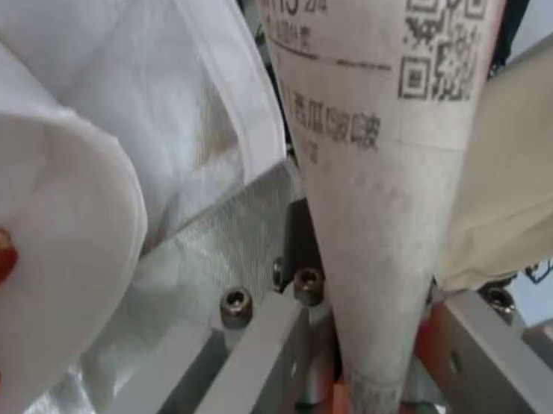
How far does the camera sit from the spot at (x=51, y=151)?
Depth: 30.3 centimetres.
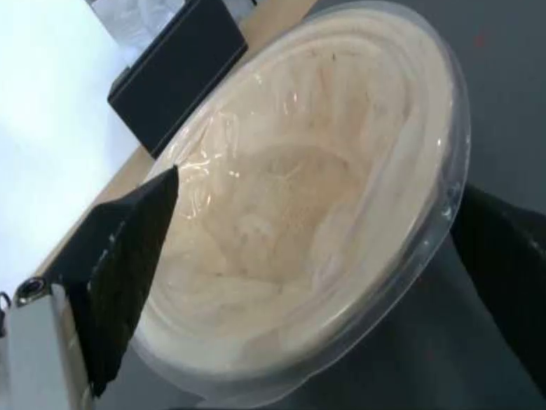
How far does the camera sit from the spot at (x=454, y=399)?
Depth: 11.7 centimetres.
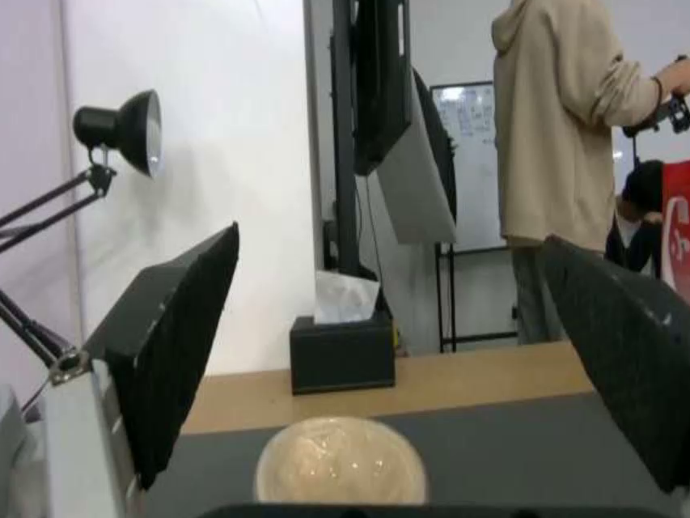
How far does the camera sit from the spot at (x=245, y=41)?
Depth: 89.0 centimetres.
